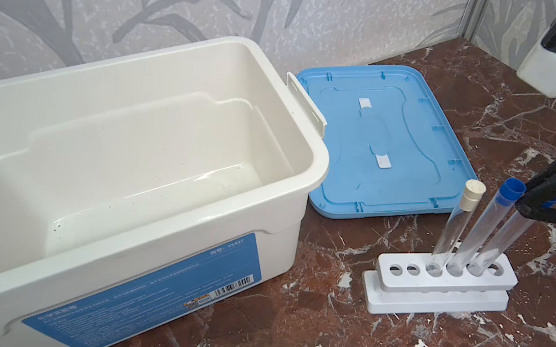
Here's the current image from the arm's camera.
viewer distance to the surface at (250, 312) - 35.6 cm.
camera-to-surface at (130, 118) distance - 40.3 cm.
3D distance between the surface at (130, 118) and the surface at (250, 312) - 25.4 cm.
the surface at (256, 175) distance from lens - 47.9 cm.
